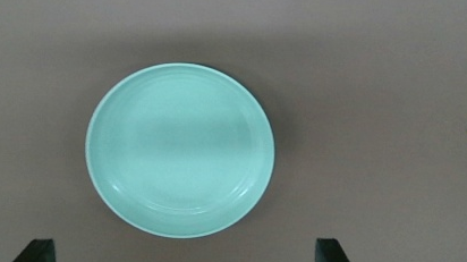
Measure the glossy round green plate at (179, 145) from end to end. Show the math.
True size ≈ 19.7 cm
Edge pixels: (85, 150), (273, 150)
Size in pixels = 273 - 85 = 188 px
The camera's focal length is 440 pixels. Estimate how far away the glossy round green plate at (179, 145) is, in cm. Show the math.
Distance = focal length × true size / size in pixels = 440 × 19.7 / 188 = 46.1 cm
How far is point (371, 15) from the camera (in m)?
0.452
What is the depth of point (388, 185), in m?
0.497
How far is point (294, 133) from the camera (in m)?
0.481
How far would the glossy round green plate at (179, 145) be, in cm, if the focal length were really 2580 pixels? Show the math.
Distance = focal length × true size / size in pixels = 2580 × 19.7 / 188 = 270.4 cm
